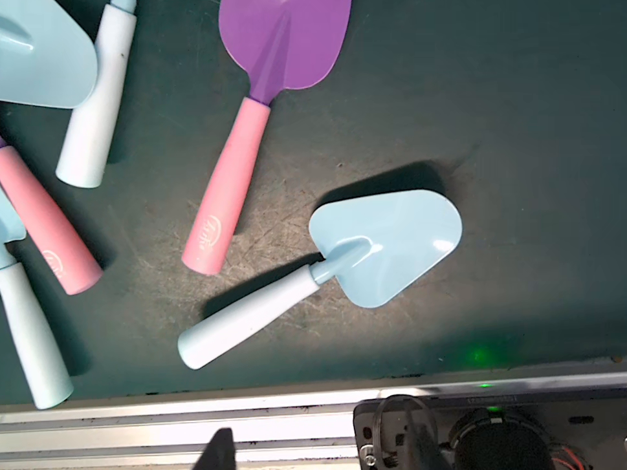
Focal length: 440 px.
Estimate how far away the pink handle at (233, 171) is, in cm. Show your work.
True size ≈ 10.2 cm
Endpoints: (198, 271), (258, 102)
Size in the image = √((258 − 198)² + (271 − 102)²) = 179 px
Depth = focal length × true size ÷ size in the image = 440 × 10.2 ÷ 179 = 25.1 cm
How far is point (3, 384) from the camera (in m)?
0.365
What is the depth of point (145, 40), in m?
0.263
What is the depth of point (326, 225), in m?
0.277
